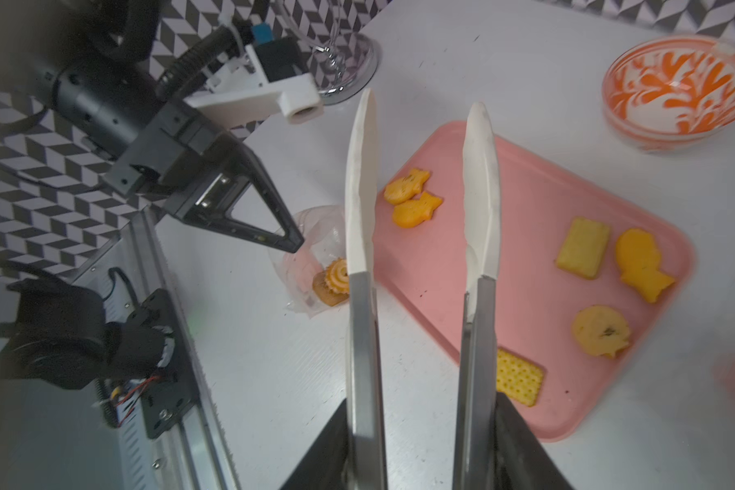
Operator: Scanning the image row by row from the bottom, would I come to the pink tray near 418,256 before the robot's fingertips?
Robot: no
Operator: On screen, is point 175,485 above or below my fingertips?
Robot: below
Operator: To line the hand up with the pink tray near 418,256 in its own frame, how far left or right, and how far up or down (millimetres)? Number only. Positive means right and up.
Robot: 13, -58
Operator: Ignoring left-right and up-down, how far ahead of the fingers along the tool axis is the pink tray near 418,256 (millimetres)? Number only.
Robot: 223
